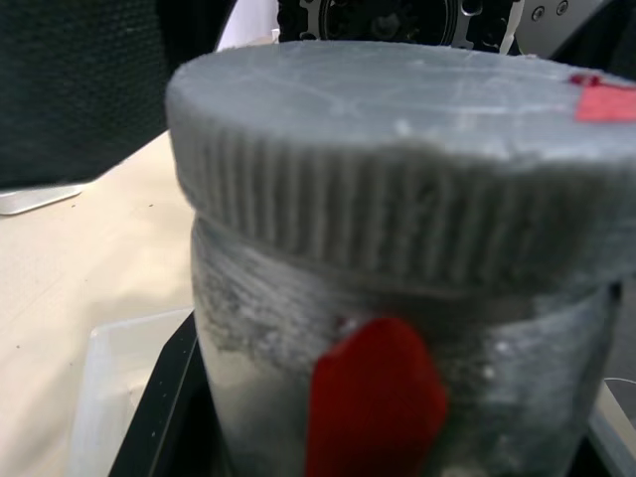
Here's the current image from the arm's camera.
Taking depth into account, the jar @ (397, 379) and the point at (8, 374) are 28.2 cm apart.
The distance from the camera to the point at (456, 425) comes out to 5.8 cm.
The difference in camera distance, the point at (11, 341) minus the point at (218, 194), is 20.5 cm.
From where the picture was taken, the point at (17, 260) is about 34.2 cm away.
